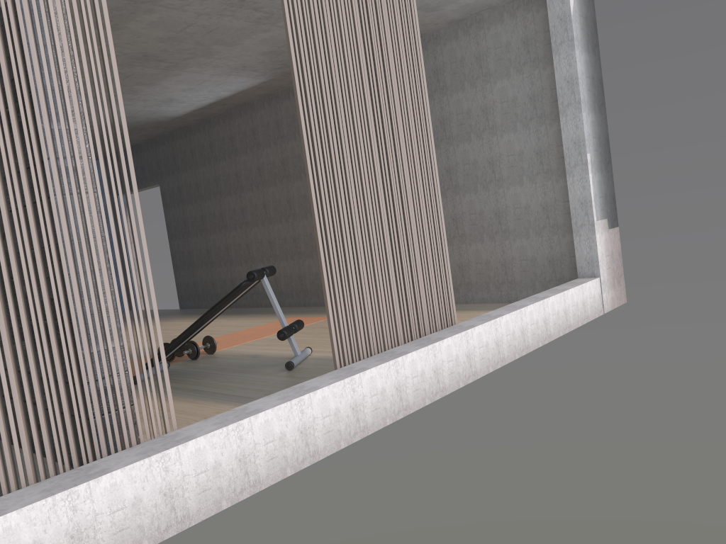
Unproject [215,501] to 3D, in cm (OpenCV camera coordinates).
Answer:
(-57, 88, 242)

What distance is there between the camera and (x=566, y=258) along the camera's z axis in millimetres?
5710

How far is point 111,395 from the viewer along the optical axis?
2351 millimetres

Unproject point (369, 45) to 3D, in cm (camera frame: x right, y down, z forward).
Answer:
(3, -127, 354)

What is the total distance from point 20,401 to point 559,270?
472cm

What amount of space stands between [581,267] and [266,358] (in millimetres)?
2734

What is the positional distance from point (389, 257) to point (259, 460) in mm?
1438

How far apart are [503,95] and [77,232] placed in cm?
429

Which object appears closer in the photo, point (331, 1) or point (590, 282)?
point (331, 1)

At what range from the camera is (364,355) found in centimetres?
338

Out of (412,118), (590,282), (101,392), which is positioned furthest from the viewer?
(590,282)

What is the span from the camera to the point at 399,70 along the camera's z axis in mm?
3727

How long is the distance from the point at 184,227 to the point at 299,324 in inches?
221

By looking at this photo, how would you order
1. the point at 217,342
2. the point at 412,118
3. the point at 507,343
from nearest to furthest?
the point at 412,118 → the point at 507,343 → the point at 217,342

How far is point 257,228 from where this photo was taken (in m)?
8.63

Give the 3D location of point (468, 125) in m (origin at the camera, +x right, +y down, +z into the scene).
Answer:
(1.04, -1.45, 6.18)

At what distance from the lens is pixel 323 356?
486cm

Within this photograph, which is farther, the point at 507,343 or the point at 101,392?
the point at 507,343

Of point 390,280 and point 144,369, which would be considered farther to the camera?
point 390,280

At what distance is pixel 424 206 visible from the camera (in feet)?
12.6

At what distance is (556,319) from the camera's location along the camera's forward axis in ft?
15.1

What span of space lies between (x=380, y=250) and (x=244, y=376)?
1.66m

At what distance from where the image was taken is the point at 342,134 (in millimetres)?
3337
